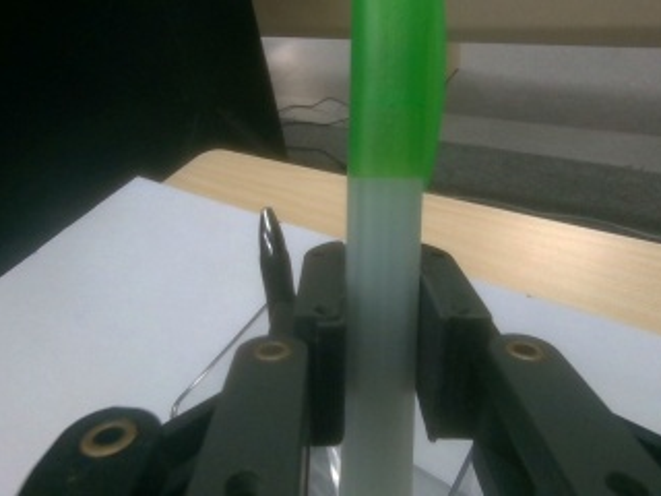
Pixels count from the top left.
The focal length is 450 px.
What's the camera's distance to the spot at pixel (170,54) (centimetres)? 113 cm.
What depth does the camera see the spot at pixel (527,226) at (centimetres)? 35 cm.
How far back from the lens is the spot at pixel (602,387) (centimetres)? 23 cm.
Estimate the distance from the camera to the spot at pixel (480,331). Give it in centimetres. 7 cm.
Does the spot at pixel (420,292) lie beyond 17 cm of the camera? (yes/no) No.
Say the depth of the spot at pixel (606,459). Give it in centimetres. 5 cm.
